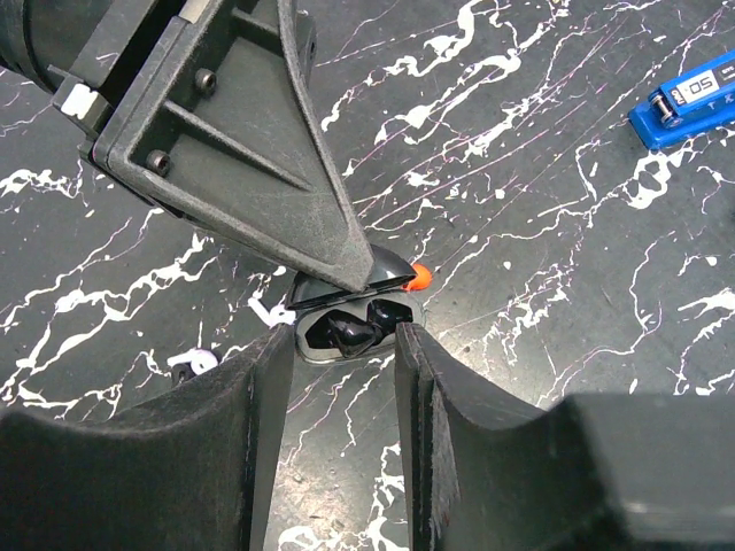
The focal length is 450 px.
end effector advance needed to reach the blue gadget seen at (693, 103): 16.4 cm
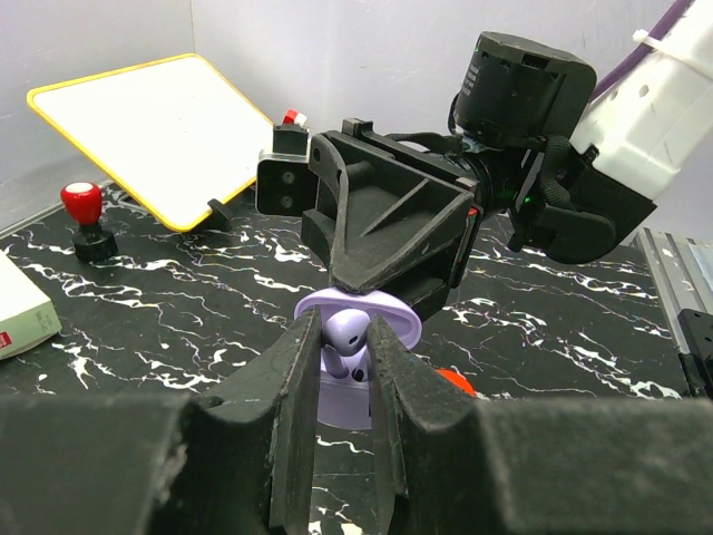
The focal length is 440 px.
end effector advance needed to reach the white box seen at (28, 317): 10.8 cm
